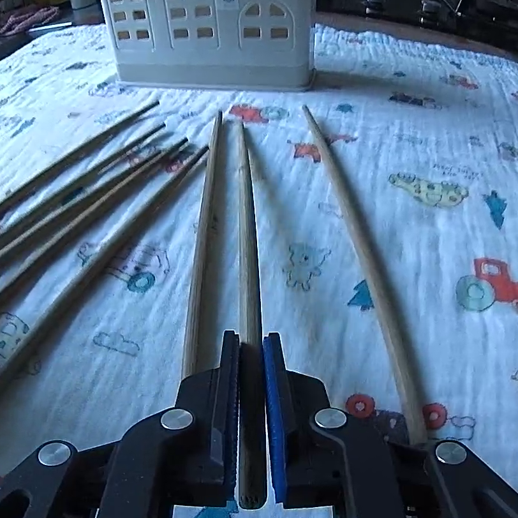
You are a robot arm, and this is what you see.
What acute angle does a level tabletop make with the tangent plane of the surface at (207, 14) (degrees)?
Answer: 89 deg
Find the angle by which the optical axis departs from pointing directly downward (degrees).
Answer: 41 deg
